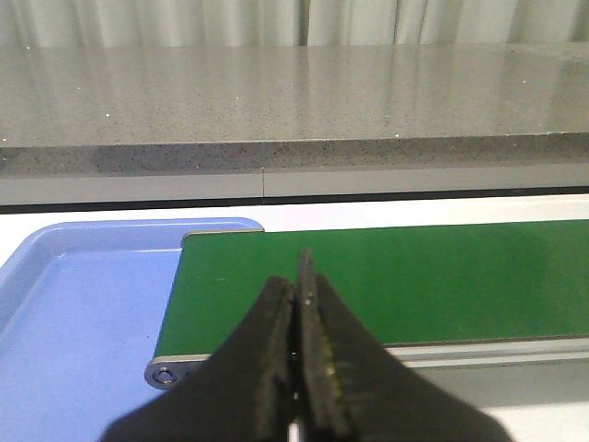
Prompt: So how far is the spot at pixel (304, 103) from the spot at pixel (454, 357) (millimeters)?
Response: 450

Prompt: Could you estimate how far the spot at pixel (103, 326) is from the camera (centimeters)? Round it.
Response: 41

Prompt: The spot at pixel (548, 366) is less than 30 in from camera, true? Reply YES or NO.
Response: YES

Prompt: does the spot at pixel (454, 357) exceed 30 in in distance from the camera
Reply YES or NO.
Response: NO

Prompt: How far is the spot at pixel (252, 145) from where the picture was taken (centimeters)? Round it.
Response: 56

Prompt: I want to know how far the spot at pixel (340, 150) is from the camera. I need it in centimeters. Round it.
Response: 57

